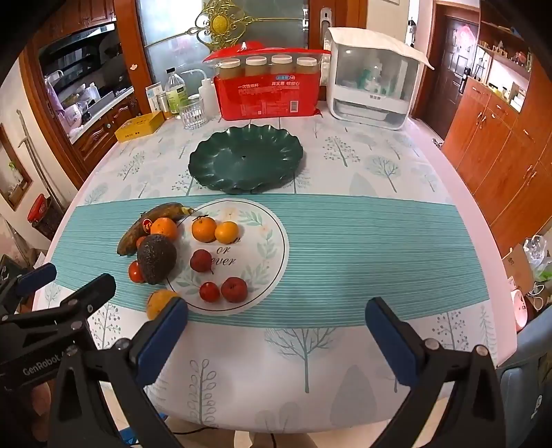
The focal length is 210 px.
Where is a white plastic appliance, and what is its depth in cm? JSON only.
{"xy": [372, 67], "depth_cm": 39.8}
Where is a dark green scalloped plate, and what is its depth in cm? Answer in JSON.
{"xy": [250, 159], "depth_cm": 42.5}
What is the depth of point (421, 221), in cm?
33.6
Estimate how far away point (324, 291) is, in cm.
27.4
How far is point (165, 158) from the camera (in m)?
0.464
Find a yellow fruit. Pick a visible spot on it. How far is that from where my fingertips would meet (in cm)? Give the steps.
Where the fingertips would meet: pixel (278, 295), depth: about 12.9 cm
Yellow fruit: pixel (227, 232), depth: about 30.1 cm
Forward = object depth - fingertip depth = 30.1 - 12.9 = 17.2 cm
Right of the fingertips: about -7.3 cm
Down from the fingertips: about -4.3 cm
Straight-line distance = sqrt(forward^2 + right^2 + down^2) = sqrt(17.2^2 + (-7.3)^2 + (-4.3)^2) = 19.2 cm
